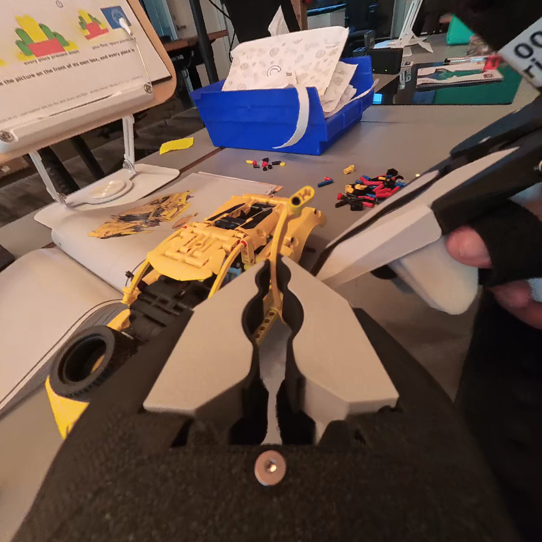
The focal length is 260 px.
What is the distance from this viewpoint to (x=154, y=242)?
0.30 meters

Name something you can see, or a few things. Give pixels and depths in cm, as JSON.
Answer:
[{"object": "open instruction booklet", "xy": [30, 310], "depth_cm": 27.1}, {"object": "instruction sheet stand", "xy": [47, 54], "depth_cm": 34.4}, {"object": "half-built yellow lego car", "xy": [200, 241], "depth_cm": 21.7}]

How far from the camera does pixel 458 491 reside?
0.154 ft

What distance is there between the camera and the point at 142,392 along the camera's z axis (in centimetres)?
6.6

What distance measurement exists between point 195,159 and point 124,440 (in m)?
0.59

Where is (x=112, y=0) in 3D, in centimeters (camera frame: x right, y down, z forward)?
(-21.8, -37.1, 39.1)

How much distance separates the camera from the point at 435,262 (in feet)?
0.41

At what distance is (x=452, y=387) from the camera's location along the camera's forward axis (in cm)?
16.5

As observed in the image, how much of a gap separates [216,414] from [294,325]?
0.05 metres

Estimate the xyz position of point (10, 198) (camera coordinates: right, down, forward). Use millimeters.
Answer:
(-2472, -669, 2614)

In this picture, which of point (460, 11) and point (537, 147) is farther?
point (460, 11)

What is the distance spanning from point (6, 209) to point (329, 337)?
338.1cm

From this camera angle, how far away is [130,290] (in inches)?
8.44

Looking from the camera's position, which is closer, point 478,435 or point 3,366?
point 478,435

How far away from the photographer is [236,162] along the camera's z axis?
0.51m

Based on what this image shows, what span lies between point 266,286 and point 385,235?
0.06 meters

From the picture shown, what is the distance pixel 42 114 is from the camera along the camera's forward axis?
338mm

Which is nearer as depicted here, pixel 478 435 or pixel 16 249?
pixel 478 435
